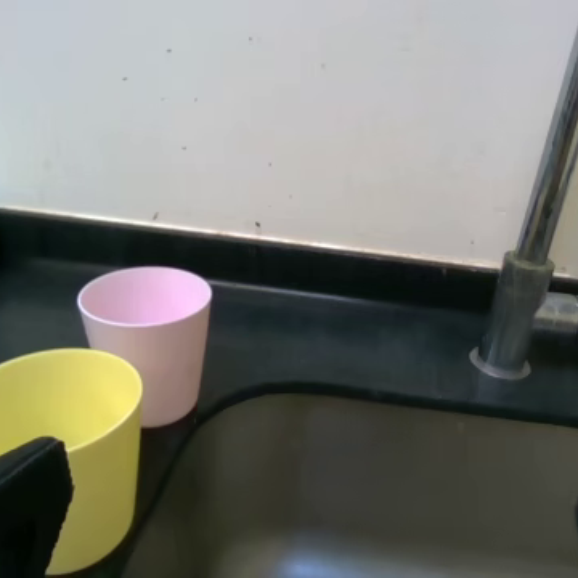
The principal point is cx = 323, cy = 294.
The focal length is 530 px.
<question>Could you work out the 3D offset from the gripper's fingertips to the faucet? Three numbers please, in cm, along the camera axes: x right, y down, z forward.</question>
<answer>(16.4, -2.2, 31.8)</answer>
